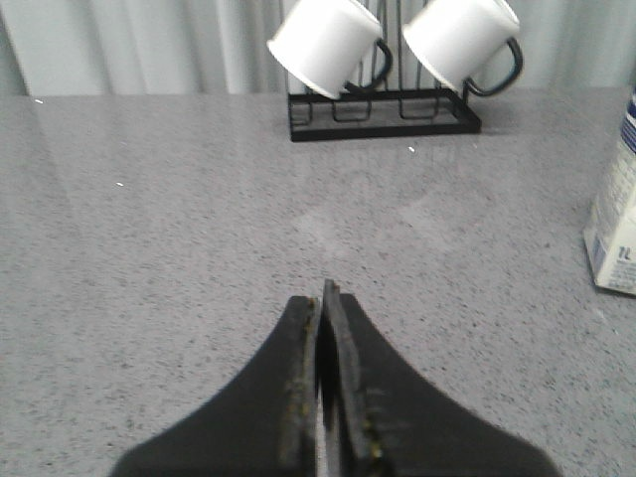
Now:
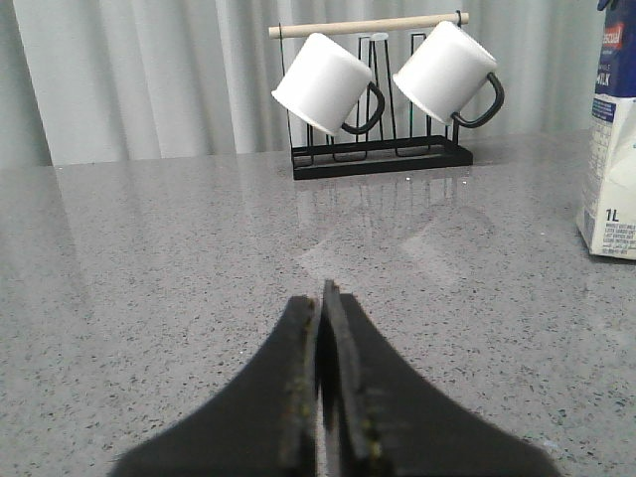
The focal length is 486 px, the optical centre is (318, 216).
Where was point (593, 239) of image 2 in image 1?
[601, 272]
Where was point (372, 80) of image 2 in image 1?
[379, 35]
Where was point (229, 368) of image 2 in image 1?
hidden
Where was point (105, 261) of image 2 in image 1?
[90, 249]
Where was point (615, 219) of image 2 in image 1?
[627, 257]
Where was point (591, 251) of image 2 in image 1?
[597, 282]
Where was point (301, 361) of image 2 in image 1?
on the gripper
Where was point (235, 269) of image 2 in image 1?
[226, 272]
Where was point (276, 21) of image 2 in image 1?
out of view
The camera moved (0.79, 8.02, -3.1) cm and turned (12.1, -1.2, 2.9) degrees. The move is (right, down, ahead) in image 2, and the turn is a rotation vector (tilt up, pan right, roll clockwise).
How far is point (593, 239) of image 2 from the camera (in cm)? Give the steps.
In image 1: (601, 272)
Lens distortion: small
With the camera's turn undone = (601, 272) rotated by (-12.1, 1.2, -2.9) degrees = (634, 366)
Shift in y = 366 - 239 = 127 px
Pixels from centre = 366 - 216 = 150 px
Depth = (focal length * move down - pixels from centre * move ahead) / shift = (486 * 8.02 - 150 * (-3.1)) / 127 = (3897.72 - (-465)) / 127 = 4362.72 / 127 = 34.4 cm
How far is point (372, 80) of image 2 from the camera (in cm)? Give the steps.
In image 1: (379, 35)
Lens distortion: small
With the camera's turn undone = (379, 35) rotated by (-12.1, 1.2, -2.9) degrees = (380, 142)
Shift in y = 142 - 80 = 62 px
Pixels from centre = 142 - 216 = -74 px
Depth = (focal length * move down - pixels from centre * move ahead) / shift = (486 * 8.02 - (-74) * (-3.1)) / 62 = (3897.72 - 229.4) / 62 = 3668.32 / 62 = 59.2 cm
